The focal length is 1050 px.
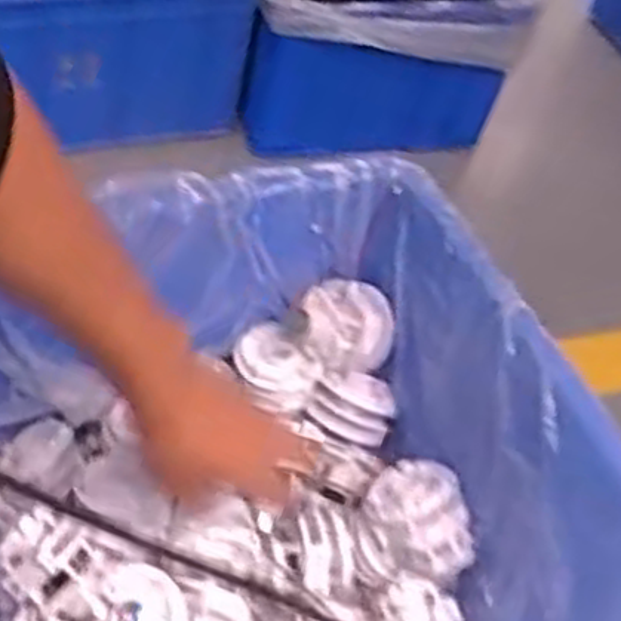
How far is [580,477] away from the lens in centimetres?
68.6

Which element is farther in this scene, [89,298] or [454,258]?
[454,258]

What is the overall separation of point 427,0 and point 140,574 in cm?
91.2

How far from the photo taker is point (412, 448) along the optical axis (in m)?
0.816

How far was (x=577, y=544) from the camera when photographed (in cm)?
70.7

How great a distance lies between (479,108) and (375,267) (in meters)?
0.726

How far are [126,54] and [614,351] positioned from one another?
0.820m

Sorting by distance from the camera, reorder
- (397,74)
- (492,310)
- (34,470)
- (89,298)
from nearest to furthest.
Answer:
(89,298), (492,310), (34,470), (397,74)

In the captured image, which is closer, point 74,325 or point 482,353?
point 74,325

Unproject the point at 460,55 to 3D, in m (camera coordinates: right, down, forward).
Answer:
(0.193, -0.331, 1.371)

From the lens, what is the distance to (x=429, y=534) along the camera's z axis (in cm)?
76.8

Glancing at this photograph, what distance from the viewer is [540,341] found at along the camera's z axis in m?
0.678

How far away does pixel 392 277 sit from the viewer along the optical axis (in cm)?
83.6

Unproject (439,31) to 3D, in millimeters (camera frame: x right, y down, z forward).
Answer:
(163, -356, 1344)

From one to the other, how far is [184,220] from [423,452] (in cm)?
25.7

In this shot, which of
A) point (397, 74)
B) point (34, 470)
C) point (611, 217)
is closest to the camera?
point (34, 470)

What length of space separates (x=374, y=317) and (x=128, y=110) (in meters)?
0.887

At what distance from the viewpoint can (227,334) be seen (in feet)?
2.728

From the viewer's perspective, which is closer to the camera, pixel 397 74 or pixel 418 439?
pixel 418 439

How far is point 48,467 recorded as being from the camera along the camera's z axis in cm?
79.3

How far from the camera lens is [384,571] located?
0.820m

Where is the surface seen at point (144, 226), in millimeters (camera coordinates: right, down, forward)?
(-114, -58, 712)

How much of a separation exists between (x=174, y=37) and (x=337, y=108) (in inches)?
10.13
